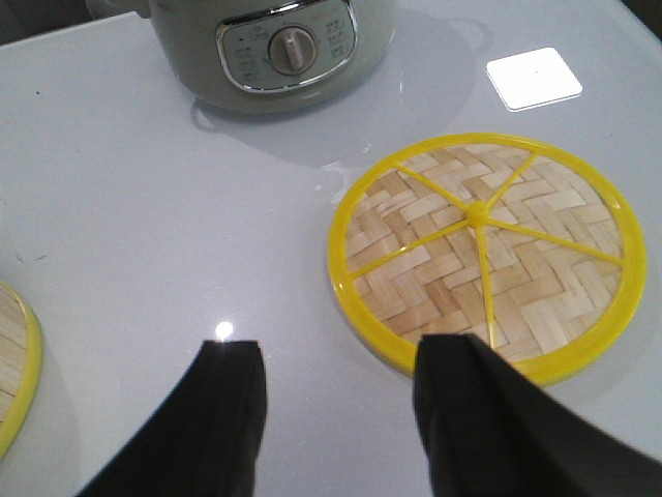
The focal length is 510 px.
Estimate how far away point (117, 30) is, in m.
0.667
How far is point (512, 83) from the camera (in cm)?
49.3
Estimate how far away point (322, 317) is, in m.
0.379
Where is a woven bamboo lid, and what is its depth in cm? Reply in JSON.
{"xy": [494, 237], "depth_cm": 35.1}
